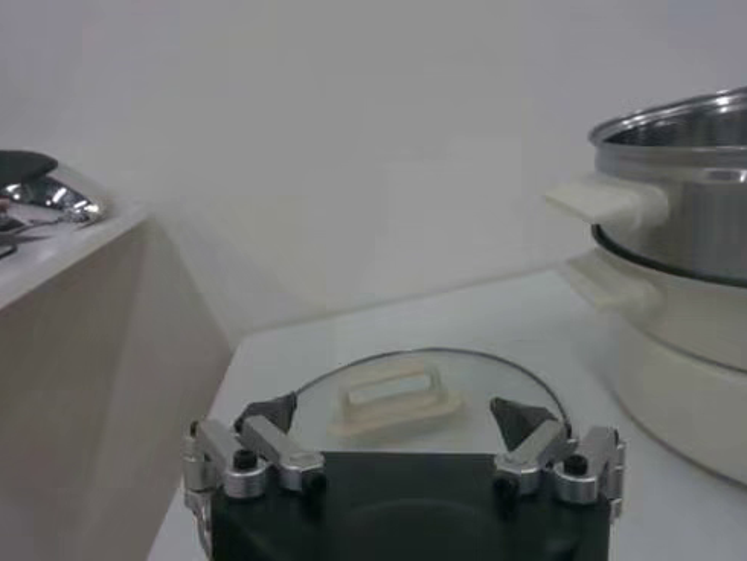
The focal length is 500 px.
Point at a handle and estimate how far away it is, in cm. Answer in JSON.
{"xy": [616, 203], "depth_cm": 29.4}
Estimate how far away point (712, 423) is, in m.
0.315
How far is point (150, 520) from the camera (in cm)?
83.3
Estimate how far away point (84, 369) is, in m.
0.732
